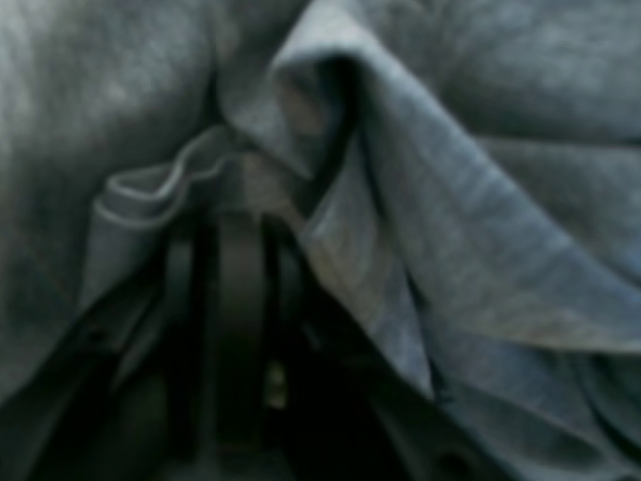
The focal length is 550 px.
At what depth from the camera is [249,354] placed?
0.089 metres

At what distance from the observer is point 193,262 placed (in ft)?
0.305

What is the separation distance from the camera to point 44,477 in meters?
0.056

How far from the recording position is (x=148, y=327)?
0.288 ft

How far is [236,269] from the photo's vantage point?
0.091m

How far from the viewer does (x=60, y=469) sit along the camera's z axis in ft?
0.196

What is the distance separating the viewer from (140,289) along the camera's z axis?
0.303 feet

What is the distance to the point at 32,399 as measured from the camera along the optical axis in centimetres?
6.4
